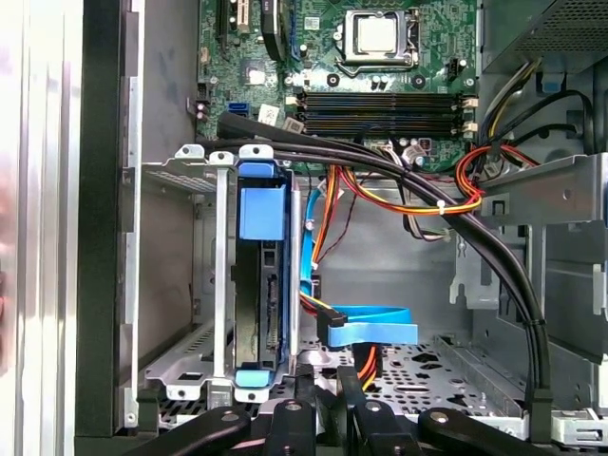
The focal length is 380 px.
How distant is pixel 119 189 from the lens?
0.583 feet

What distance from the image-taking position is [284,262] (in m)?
0.200

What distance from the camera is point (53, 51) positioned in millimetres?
358

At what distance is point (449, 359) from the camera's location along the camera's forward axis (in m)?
0.290

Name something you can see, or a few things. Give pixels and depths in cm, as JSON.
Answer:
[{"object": "blue-railed silver metal disk", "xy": [259, 285], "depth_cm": 19.5}]

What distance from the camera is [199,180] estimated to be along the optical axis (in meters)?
0.251

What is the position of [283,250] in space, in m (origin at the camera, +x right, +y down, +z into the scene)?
(-0.011, 0.009, 0.199)

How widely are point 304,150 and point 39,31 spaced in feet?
1.003

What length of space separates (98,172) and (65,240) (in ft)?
0.745

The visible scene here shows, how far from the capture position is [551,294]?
238 mm

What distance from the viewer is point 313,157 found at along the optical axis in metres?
0.261

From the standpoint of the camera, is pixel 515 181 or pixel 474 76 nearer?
pixel 515 181

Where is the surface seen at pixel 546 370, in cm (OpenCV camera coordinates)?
(13.0, 7.4, 20.0)

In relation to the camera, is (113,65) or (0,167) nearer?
(113,65)

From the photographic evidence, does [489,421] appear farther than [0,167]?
No

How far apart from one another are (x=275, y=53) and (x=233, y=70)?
5.4 cm

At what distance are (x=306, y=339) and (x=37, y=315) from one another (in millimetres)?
258

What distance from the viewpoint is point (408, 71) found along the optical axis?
0.327 m
